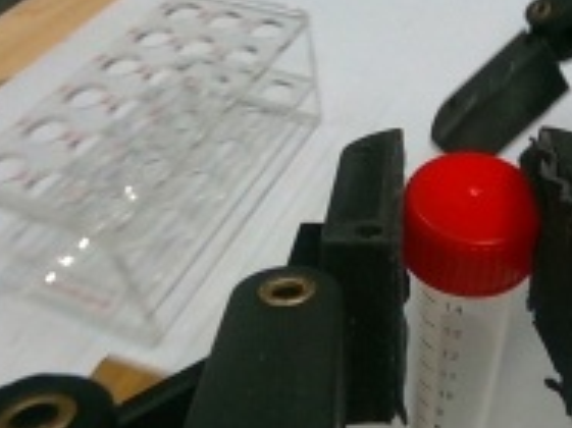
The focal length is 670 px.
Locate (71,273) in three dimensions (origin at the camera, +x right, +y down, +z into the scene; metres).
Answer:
(-0.095, 0.027, 0.330)

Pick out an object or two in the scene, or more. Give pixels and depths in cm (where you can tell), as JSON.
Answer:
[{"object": "red cap", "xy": [469, 221], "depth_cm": 9.0}, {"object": "clear rack", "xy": [148, 145]}]

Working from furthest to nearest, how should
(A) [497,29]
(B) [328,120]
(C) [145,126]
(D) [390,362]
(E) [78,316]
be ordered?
1. (A) [497,29]
2. (B) [328,120]
3. (E) [78,316]
4. (C) [145,126]
5. (D) [390,362]

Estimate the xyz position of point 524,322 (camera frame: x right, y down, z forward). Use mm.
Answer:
(102, 47, 275)

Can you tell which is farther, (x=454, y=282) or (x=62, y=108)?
(x=62, y=108)

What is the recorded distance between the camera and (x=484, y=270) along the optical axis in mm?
88

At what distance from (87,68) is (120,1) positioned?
20.3 cm

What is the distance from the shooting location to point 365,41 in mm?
427

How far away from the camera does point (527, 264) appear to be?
0.090 m

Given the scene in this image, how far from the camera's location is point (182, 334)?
0.301 m

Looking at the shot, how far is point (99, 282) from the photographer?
1.060 ft

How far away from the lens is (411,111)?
14.78 inches

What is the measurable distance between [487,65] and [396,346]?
0.399 feet

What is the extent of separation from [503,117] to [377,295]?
122 millimetres

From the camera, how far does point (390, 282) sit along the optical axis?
77 millimetres

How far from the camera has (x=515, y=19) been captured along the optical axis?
420 mm

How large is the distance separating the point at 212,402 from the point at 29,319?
0.282m

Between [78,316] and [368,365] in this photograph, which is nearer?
[368,365]
